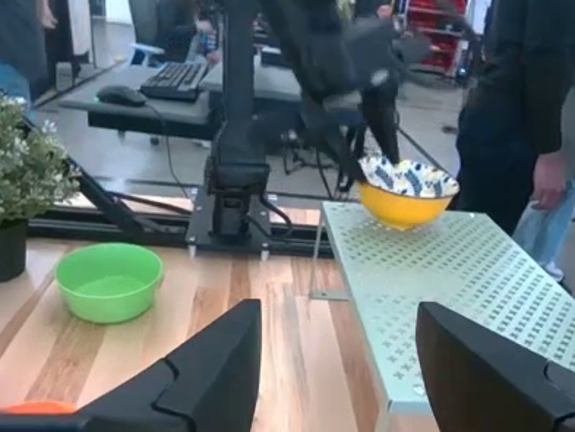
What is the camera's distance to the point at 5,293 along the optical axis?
0.56 meters

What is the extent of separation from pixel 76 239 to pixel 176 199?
19.9 cm

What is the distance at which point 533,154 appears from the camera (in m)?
1.24

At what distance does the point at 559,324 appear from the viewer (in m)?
0.40

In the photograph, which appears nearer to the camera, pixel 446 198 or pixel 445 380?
pixel 445 380

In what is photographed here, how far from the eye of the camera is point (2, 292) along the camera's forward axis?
0.57m

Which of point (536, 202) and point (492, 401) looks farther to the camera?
point (536, 202)

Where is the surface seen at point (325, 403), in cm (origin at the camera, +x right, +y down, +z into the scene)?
(3.8, 18.8, 46.7)

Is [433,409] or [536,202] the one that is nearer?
[433,409]

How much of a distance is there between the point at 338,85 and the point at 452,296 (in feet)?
0.70

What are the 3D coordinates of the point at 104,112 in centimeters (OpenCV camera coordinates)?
(-44.3, -25.1, 116.8)

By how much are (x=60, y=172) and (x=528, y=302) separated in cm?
51.8

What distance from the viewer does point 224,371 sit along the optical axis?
0.235ft

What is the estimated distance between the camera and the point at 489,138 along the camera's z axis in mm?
1306

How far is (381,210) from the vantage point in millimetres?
511

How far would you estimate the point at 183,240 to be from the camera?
0.71m
